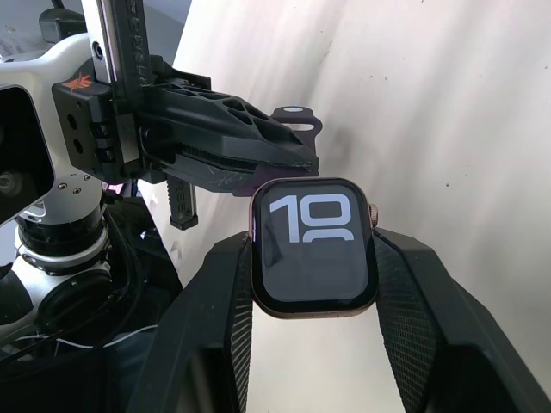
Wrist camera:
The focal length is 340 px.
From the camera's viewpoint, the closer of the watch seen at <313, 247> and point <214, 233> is the watch seen at <313, 247>.
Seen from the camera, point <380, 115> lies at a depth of 16.2 cm.
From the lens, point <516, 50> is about 11.4 cm away.
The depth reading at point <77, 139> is 12.4 cm.
